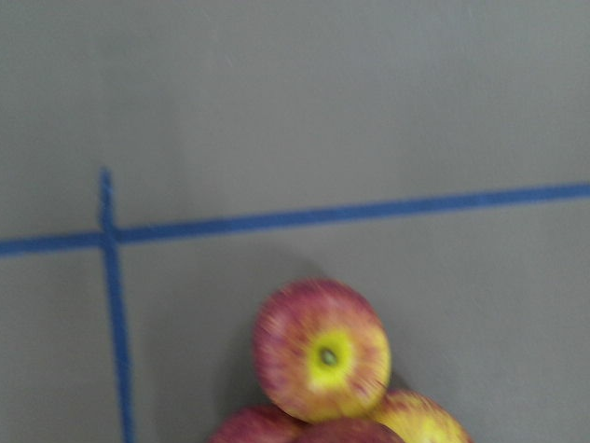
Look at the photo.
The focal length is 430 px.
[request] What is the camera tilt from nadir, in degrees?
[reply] 4
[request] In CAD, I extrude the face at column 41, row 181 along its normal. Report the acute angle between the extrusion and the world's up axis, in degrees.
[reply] 0
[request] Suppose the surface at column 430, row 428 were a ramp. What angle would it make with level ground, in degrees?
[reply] 37
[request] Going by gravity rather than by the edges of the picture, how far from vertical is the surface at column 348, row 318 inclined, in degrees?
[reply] 64
